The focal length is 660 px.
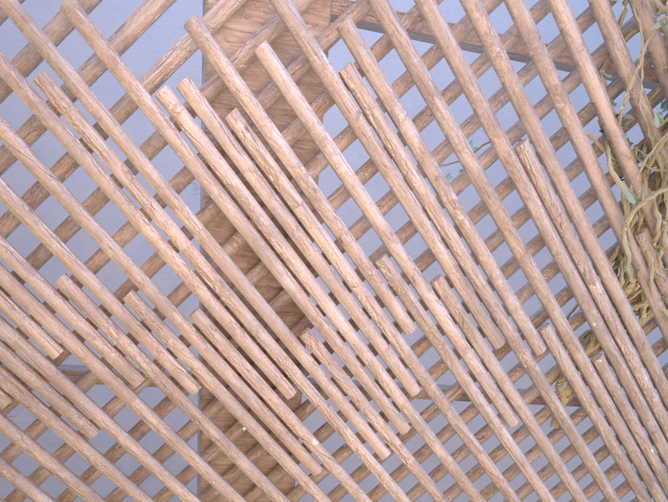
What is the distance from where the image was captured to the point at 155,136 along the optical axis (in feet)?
5.02

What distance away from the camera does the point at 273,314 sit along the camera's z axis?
154 cm

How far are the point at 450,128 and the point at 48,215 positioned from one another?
76.3 inches

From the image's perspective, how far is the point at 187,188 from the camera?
301cm

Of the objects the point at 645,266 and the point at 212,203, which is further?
the point at 645,266

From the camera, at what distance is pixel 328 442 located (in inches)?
123

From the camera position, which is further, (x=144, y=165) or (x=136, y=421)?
(x=136, y=421)

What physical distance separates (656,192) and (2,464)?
1.61 m

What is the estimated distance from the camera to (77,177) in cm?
296

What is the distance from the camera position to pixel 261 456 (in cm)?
161

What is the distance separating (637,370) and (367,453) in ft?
2.53

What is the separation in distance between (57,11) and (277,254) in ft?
5.86

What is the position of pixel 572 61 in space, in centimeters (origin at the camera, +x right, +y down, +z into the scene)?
(55, -40, 178)

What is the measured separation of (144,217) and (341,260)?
42 cm

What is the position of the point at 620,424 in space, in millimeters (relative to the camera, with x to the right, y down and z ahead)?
(794, 442, 1772)

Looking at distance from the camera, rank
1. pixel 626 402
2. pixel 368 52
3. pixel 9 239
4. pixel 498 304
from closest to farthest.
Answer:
pixel 368 52, pixel 498 304, pixel 626 402, pixel 9 239

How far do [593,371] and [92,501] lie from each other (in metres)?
1.31

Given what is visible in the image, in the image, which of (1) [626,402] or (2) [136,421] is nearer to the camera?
(1) [626,402]

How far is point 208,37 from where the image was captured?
149 centimetres

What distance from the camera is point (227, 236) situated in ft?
5.24

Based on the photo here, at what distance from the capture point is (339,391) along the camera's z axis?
1589 mm

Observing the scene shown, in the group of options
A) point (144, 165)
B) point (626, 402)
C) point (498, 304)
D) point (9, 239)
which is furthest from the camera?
point (9, 239)

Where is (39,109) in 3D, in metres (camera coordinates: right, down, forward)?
(-0.54, -0.23, 1.42)
